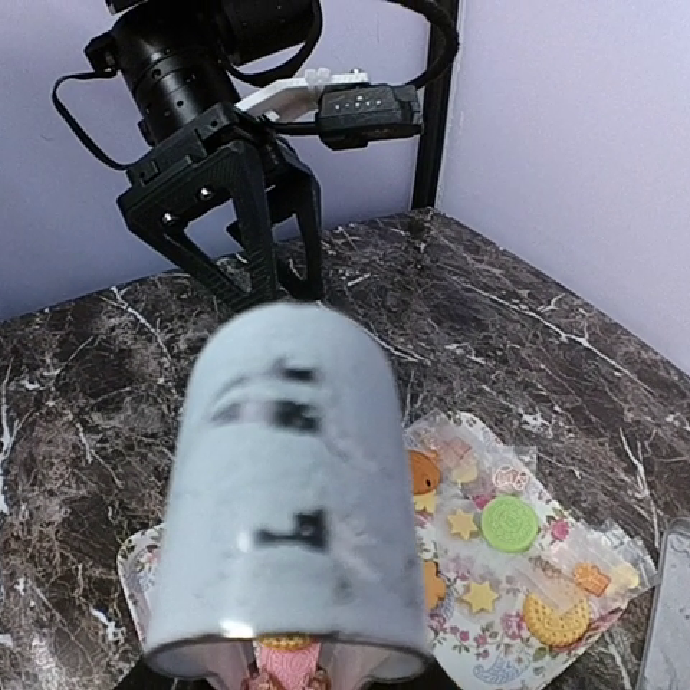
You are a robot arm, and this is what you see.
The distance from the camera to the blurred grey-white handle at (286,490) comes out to 6.6 cm.
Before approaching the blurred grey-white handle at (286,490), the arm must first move 0.0 cm to the left and 4.1 cm up.
